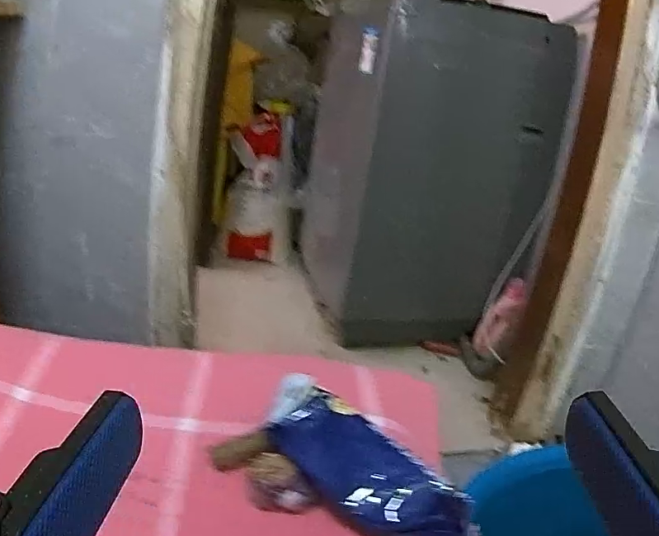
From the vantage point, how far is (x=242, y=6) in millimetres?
1511

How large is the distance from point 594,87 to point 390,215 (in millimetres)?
517

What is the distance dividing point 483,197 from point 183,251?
2.387 ft

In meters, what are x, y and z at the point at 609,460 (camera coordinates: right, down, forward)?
(0.054, 0.038, 0.082)

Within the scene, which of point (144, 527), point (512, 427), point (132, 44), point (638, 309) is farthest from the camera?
point (512, 427)

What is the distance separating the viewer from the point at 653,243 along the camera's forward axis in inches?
31.30

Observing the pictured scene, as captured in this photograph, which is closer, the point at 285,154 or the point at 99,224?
the point at 99,224

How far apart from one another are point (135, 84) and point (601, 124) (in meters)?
0.743

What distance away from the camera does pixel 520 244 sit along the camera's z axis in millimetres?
1198

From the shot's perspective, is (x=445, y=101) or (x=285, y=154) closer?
(x=445, y=101)

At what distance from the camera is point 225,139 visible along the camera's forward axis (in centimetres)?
150.6

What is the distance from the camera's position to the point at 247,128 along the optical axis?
4.950ft

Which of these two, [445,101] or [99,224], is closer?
[99,224]

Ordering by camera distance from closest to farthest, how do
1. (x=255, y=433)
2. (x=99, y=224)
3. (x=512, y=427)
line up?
1. (x=255, y=433)
2. (x=99, y=224)
3. (x=512, y=427)

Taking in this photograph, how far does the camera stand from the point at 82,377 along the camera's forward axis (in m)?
0.284

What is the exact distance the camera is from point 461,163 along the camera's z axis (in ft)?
3.581

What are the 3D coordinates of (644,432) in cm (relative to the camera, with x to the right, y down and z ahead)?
(57.9, 31.0, 77.2)

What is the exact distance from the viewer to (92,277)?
67.8cm

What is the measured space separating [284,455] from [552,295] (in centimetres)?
80.4

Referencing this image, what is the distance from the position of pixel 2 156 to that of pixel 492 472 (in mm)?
691

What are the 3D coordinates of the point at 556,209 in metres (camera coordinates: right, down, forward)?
(0.435, -0.111, 0.900)

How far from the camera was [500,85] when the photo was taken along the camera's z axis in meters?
1.035

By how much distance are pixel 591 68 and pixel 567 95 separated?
31.1 cm
